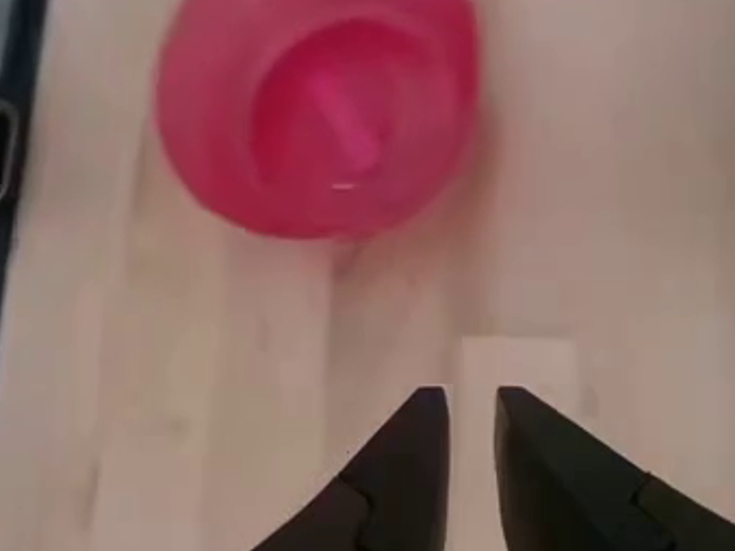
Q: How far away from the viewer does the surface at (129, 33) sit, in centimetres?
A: 32.2
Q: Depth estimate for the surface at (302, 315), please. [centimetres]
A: 27.1
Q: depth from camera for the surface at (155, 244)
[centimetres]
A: 29.5
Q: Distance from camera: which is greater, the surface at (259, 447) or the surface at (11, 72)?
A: surface at (11, 72)
